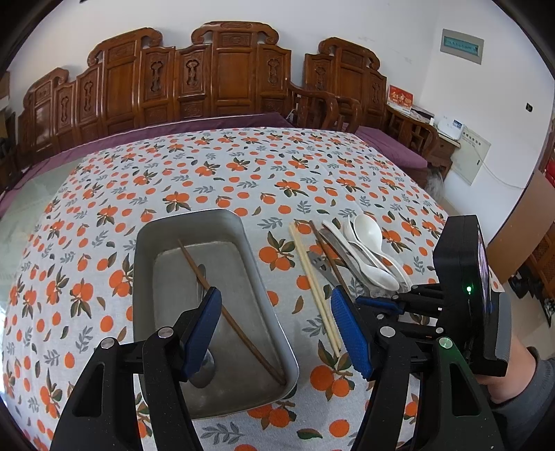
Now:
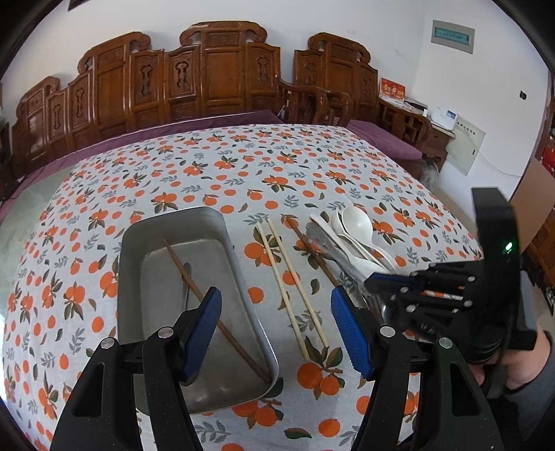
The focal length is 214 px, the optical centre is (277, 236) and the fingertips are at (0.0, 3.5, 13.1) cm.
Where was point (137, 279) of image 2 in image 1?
[150, 279]
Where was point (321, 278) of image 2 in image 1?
[333, 283]
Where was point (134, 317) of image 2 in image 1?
[147, 318]
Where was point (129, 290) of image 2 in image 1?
[143, 290]
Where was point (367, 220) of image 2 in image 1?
[377, 228]
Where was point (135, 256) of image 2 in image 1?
[149, 255]
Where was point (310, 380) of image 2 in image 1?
[322, 382]
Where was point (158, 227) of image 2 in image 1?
[172, 227]
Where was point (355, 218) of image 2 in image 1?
[366, 226]
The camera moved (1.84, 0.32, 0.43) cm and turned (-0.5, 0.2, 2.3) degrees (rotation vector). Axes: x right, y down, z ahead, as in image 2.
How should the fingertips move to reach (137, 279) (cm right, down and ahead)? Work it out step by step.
In image 1: (150, 279)
Lens distortion: too large to triangulate
Depth ≈ 21.4 cm
Right of the camera ≈ -16.8 cm
Down from the camera ≈ 5.2 cm
Offset = (right, down, depth) - fingertips = (-16.8, 5.2, 21.4) - (0.0, 3.5, 13.1) = (-16.8, 1.7, 8.3) cm
Between the fingers? no
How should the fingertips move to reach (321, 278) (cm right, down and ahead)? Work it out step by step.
In image 1: (333, 283)
Lens distortion: too large to triangulate
Depth ≈ 25.3 cm
Right of the camera ≈ 5.4 cm
Down from the camera ≈ 5.2 cm
Offset = (right, down, depth) - fingertips = (5.4, 5.2, 25.3) - (0.0, 3.5, 13.1) = (5.4, 1.7, 12.2) cm
Between the fingers? no
